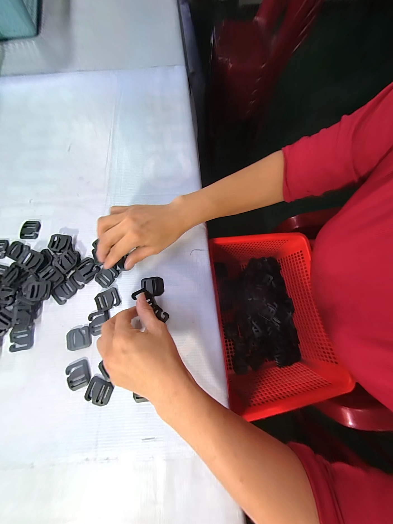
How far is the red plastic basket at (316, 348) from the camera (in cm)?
35.7
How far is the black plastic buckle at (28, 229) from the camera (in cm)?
30.3
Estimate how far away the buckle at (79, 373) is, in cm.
24.8
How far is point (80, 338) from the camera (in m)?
0.258
